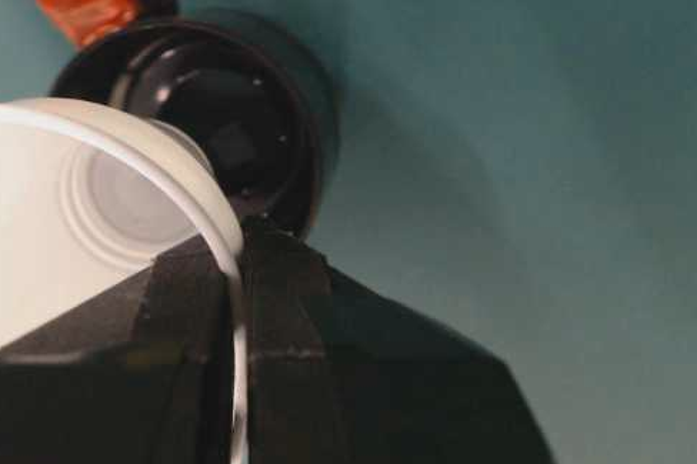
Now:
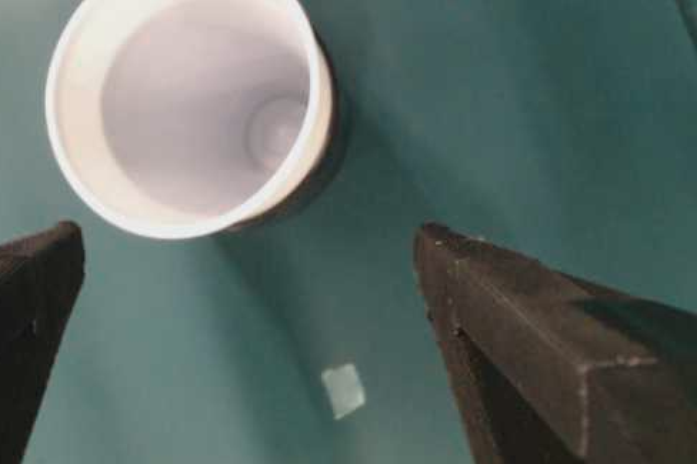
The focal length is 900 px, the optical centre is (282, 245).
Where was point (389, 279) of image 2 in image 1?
[417, 267]
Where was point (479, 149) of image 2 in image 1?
[496, 108]
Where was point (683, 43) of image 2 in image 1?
out of view
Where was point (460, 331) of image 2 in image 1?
on the gripper
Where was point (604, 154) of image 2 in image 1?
[645, 90]
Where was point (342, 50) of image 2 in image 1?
[315, 18]
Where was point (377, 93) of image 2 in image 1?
[366, 62]
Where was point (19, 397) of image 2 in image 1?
on the gripper
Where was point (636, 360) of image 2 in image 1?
on the gripper
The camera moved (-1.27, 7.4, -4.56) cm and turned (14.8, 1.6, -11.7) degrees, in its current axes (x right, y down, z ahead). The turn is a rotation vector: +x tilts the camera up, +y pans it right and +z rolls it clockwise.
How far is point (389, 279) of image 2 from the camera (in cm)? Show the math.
Match in image 1: (417, 267)
Lens distortion: small
With the camera's turn undone = (417, 267) rotated by (-14.8, -1.6, 11.7) degrees = (365, 530)
Parallax in y = 530 − 279 = 251 px
Pixels from centre = 530 − 245 = 285 px
Depth = (focal length × move down − pixels from centre × move ahead) ÷ parallax = (900 × 7.4 − 285 × (-4.56)) ÷ 251 = (6660 − (-1299.6)) ÷ 251 = 7959.6 ÷ 251 = 31.7 cm
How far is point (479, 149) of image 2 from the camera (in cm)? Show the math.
Match in image 1: (496, 108)
Lens distortion: small
With the camera's turn undone = (496, 108) rotated by (-14.8, -1.6, 11.7) degrees = (469, 384)
Parallax in y = 384 − 149 = 235 px
Pixels from centre = 384 − 245 = 139 px
Depth = (focal length × move down − pixels from centre × move ahead) ÷ parallax = (900 × 7.4 − 139 × (-4.56)) ÷ 235 = (6660 − (-633.84)) ÷ 235 = 7293.84 ÷ 235 = 31.0 cm
